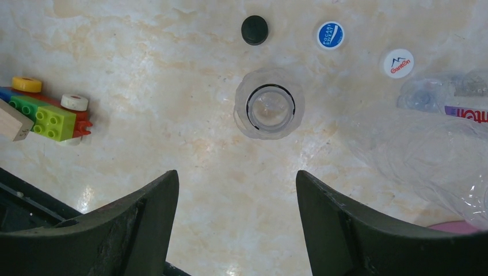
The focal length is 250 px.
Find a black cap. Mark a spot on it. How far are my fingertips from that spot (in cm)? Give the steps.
Where the fingertips would meet: at (237, 174), depth ≈ 14.9 cm
Black cap: at (255, 29), depth ≈ 26.9 cm
Ahead = object depth − fingertip depth = 26.9 − 14.9 = 12.0 cm
Right of the fingertips ≈ 1.6 cm
Down from the fingertips ≈ -14.0 cm
Distance = √(ahead² + right² + down²) = √(12.0² + 1.6² + (-14.0)²) = 18.5 cm
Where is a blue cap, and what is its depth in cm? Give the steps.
Pixel: (330, 34)
Edge pixels: (330, 22), (330, 48)
Size in the image = 48 − 22 = 26 px
True size ≈ 2.7 cm
Distance = focal length × true size ÷ size in the image = 250 × 2.7 ÷ 26 = 26.0 cm
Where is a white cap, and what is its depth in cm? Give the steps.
Pixel: (397, 62)
Edge pixels: (382, 63), (414, 63)
Size in the image = 414 − 382 = 32 px
True size ≈ 3.2 cm
Distance = focal length × true size ÷ size in the image = 250 × 3.2 ÷ 32 = 25.0 cm
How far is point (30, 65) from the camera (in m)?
0.312
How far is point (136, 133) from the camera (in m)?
0.319
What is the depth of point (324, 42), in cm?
26.3
